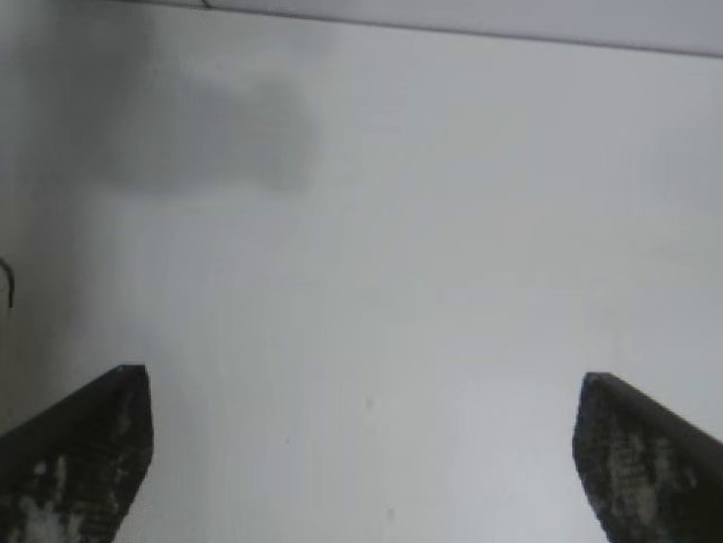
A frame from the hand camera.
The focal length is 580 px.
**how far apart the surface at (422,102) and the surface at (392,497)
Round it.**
~24 centimetres

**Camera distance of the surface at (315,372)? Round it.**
~36 centimetres

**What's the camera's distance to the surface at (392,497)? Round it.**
~35 centimetres

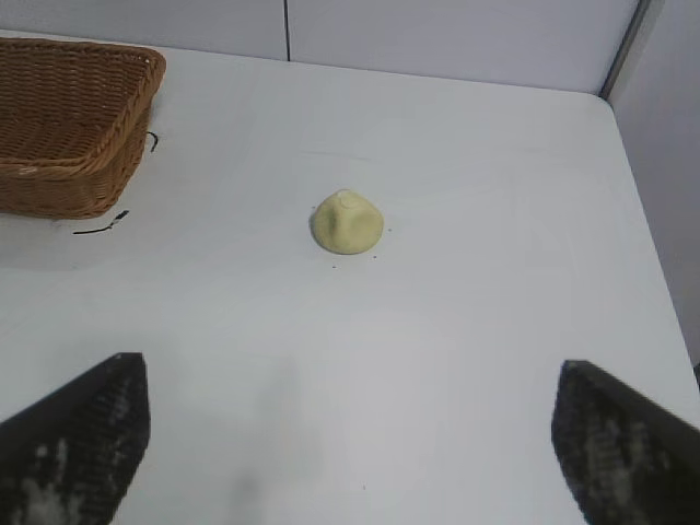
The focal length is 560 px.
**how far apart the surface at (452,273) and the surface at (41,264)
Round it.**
~33 centimetres

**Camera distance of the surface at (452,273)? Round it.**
~46 centimetres

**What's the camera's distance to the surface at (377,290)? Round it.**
~45 centimetres

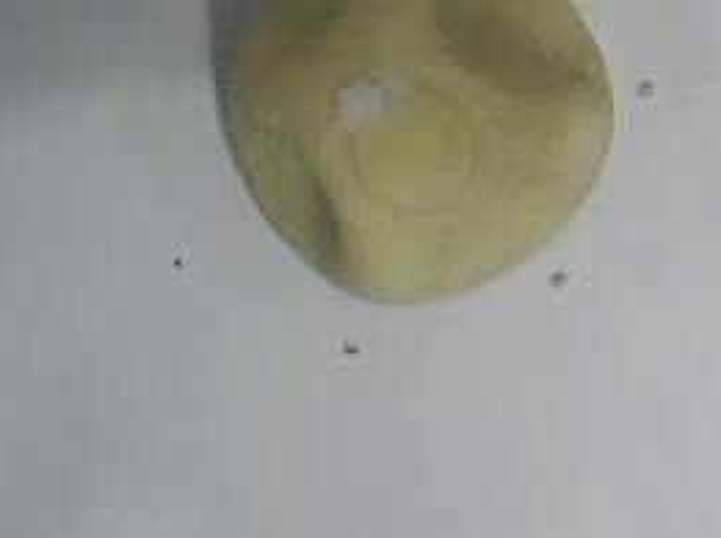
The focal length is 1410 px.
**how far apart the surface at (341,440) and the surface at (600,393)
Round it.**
~5 centimetres

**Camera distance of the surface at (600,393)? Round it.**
~25 centimetres

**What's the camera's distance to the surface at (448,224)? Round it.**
~22 centimetres

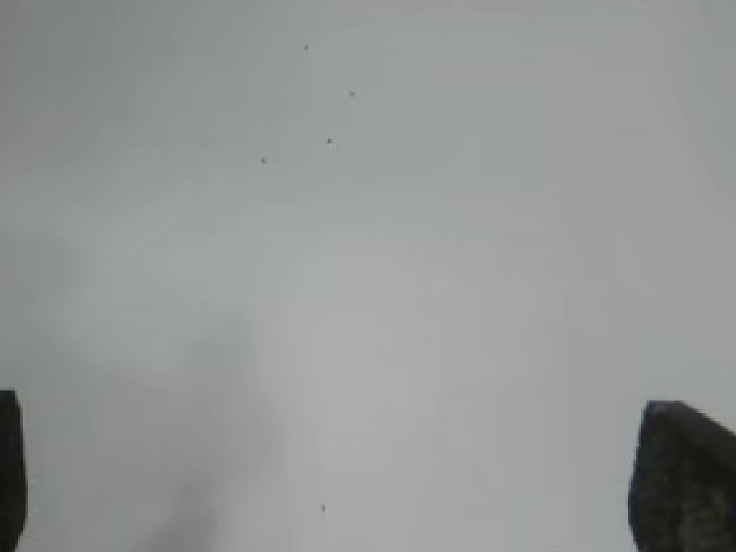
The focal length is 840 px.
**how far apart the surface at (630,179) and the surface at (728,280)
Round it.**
~7 centimetres

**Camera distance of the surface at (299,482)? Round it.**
~34 centimetres

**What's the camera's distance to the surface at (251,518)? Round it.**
~33 centimetres

